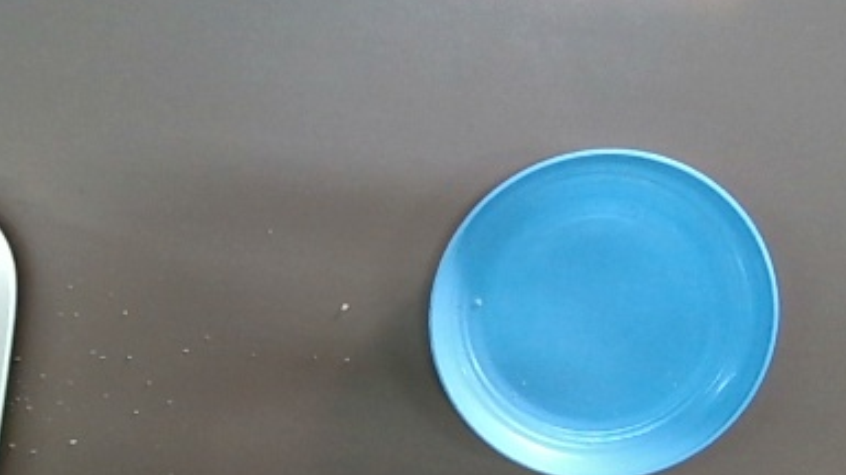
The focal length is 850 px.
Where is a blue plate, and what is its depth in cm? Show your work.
Pixel: (607, 297)
Endpoints: (431, 315), (776, 315)
Apparent size = 776 - 431 = 345 px
Physical size ≈ 19.7 cm
Distance from the camera = focal length · physical size / apparent size = 850 · 19.7 / 345 = 48.5 cm
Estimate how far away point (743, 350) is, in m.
0.495
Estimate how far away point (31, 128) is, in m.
0.497
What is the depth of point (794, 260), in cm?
50.2
